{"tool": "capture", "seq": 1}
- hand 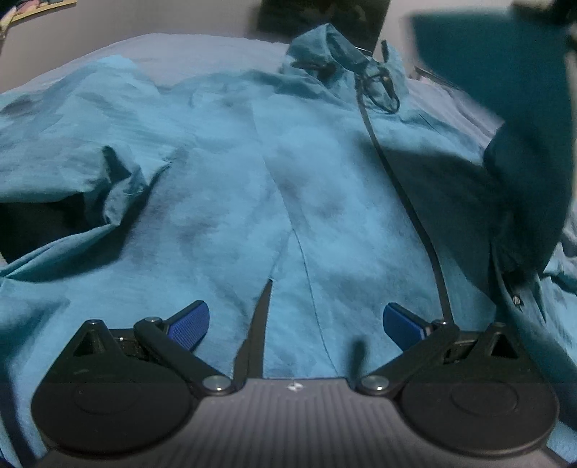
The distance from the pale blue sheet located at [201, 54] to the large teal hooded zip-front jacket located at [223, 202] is 60.0 cm.
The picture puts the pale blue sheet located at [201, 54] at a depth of 55.0 cm.
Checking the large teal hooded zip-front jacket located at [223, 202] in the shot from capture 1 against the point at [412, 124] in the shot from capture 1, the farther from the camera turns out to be the point at [412, 124] in the shot from capture 1.
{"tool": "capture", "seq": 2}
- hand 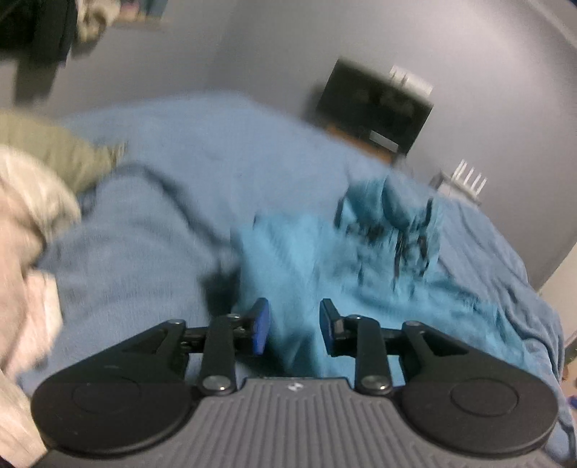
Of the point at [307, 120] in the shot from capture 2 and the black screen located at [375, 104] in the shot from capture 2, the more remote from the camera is the point at [307, 120] in the shot from capture 2.
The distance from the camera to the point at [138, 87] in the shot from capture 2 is 154.6 cm.
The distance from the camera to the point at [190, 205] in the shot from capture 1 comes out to 21.1 cm.
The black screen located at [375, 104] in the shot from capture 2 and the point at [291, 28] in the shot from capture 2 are 110.2 cm apart.
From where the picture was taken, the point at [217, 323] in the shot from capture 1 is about 15.5 cm away.
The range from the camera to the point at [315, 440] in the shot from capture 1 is 4.5 cm.
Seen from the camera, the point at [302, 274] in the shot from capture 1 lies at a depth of 19.9 cm.
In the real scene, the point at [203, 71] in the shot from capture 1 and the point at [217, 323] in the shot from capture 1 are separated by 52.2 cm, point to point.
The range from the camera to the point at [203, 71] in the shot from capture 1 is 44.9 cm.
